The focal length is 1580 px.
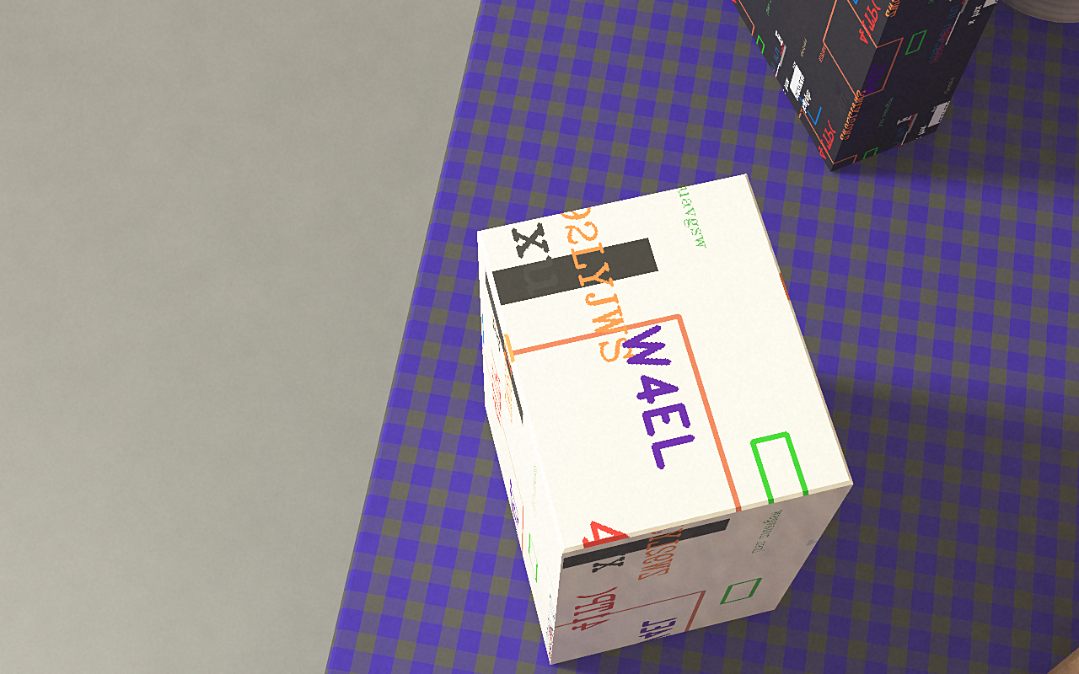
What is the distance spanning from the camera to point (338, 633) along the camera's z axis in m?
0.44

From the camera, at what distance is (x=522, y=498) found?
40.7 centimetres

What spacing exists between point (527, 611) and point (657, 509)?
0.385 ft

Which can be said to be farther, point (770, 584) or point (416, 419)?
point (416, 419)

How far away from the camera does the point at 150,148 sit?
4.791 feet

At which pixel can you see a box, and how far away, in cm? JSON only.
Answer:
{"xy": [653, 415], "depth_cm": 34.6}

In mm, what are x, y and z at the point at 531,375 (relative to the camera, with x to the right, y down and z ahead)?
(-2, 8, 350)

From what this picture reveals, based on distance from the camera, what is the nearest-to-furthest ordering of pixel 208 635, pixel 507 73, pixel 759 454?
pixel 759 454 → pixel 507 73 → pixel 208 635

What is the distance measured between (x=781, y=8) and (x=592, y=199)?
8.3 cm

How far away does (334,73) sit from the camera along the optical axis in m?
1.50

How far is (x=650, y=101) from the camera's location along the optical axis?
51.2 centimetres

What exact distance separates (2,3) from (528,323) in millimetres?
1314

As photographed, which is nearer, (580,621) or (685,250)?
(685,250)

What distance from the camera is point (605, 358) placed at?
1.153 ft

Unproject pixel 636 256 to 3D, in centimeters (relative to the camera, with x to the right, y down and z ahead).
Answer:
(2.2, -1.8, 36.2)

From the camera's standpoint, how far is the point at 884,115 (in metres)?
0.48

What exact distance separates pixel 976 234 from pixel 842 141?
0.05 metres

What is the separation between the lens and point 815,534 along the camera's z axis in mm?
375
